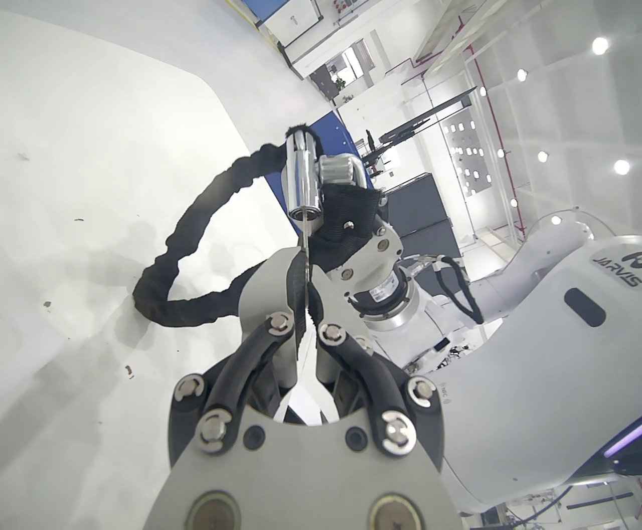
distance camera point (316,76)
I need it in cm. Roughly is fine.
564 centimeters or so.
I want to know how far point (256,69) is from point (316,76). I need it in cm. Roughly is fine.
~334 centimeters
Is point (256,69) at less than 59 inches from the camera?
Nope
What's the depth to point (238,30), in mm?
I'd say 3074 millimeters.
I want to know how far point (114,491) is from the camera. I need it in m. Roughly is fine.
It's about 0.16 meters away.
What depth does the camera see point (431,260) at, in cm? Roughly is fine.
Somewhere near 25 centimeters.
